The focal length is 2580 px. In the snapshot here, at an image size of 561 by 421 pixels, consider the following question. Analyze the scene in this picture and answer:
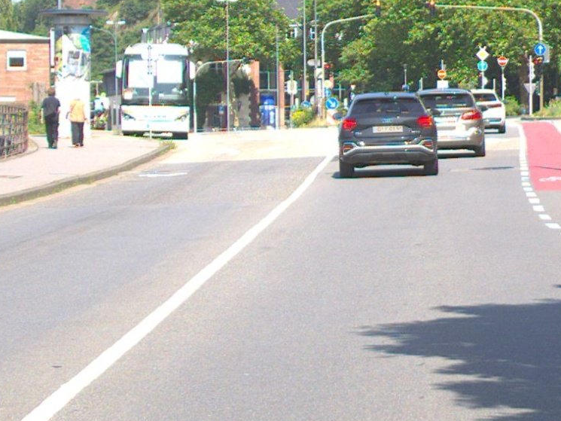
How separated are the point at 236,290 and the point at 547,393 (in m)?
7.18

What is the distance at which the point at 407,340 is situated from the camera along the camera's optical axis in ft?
51.5

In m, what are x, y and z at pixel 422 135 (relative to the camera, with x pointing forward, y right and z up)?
(44.97, 2.48, 1.30)

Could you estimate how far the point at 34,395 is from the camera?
1321 centimetres

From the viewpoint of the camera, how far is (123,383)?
45.0ft

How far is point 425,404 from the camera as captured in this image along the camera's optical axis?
12604 millimetres

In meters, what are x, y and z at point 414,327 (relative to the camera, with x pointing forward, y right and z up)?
(16.67, 0.87, -0.75)

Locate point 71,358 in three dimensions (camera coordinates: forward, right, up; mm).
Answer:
(15128, -1213, -852)

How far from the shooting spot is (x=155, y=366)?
14428 millimetres

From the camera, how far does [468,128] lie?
55.9 metres

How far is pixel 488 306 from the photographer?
1818cm

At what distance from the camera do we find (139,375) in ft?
46.2

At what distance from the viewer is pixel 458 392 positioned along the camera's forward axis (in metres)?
13.1
